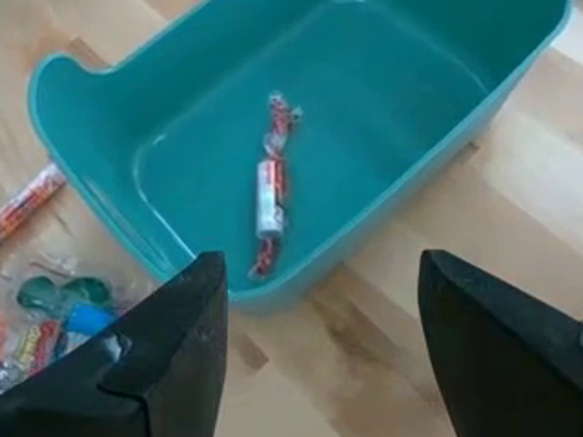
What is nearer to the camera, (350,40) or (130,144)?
(130,144)

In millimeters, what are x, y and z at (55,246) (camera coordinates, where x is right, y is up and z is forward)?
(-117, -14, 295)

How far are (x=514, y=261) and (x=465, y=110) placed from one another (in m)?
0.08

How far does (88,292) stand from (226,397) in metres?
0.08

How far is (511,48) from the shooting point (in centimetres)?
26.8

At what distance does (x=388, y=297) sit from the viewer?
26.9cm

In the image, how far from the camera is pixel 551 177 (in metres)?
0.28

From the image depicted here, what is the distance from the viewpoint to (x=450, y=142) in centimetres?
21.0

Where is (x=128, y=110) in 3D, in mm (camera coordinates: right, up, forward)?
(-80, 53, 287)

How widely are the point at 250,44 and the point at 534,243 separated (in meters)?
0.17

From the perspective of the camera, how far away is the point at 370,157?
0.957ft

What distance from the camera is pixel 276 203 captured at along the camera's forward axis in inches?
10.91

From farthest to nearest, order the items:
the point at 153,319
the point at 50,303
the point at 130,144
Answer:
the point at 130,144, the point at 50,303, the point at 153,319

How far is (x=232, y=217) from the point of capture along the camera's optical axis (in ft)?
0.94

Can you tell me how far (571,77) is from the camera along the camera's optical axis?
30.3 cm

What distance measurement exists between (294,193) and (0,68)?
19.9cm

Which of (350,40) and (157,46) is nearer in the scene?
(157,46)
